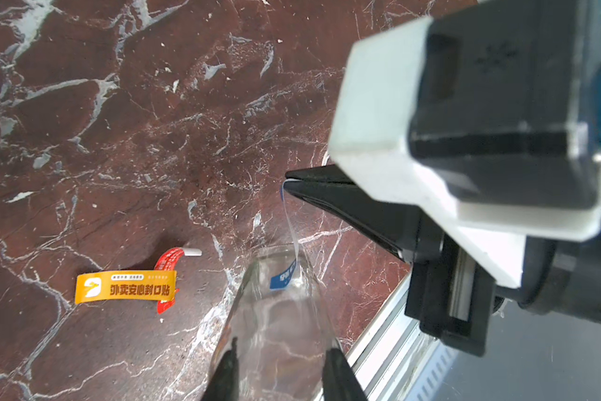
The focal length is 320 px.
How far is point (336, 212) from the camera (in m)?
0.17
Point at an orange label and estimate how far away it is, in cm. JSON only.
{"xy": [109, 285], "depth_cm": 25.0}
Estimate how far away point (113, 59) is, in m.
0.27
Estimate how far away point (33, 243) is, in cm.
23.2
